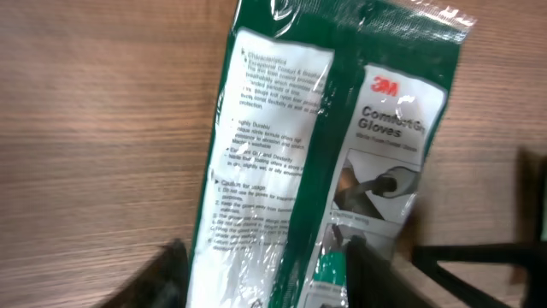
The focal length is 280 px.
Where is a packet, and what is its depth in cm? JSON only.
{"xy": [338, 71], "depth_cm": 15.4}
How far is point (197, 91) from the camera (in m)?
0.149
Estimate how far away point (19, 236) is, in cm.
14.1
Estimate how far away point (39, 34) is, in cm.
12.9
